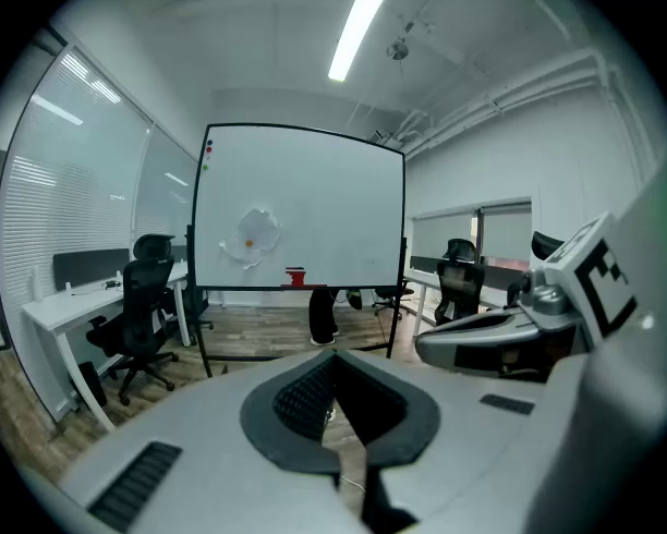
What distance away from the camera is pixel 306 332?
1927 mm

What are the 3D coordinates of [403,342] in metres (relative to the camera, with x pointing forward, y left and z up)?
(1.844, -0.873, -0.939)

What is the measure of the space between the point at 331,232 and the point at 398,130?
3.084 metres

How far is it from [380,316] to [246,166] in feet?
8.576

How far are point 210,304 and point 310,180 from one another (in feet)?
8.770

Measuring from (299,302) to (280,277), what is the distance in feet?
6.615

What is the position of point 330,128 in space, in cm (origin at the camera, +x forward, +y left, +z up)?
(248.5, 4.5, 253.8)

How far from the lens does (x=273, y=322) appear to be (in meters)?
2.107

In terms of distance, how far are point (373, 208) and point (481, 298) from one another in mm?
1290

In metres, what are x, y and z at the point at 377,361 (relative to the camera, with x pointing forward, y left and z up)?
(0.088, -0.026, -0.056)

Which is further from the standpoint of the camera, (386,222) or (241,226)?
(386,222)

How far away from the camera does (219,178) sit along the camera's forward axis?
675mm

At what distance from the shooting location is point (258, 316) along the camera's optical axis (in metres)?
2.223

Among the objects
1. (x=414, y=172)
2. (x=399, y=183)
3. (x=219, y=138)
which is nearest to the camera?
(x=219, y=138)

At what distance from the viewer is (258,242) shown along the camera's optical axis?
0.772 m

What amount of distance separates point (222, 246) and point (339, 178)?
71.0 centimetres

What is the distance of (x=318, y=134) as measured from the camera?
0.779m

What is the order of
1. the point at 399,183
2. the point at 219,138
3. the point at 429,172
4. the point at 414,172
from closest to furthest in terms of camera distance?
1. the point at 219,138
2. the point at 399,183
3. the point at 429,172
4. the point at 414,172

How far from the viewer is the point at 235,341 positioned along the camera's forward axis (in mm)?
1559

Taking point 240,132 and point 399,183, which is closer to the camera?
point 240,132

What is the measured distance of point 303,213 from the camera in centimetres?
81.6

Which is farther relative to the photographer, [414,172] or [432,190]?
[414,172]

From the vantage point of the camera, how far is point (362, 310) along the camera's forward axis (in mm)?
2820
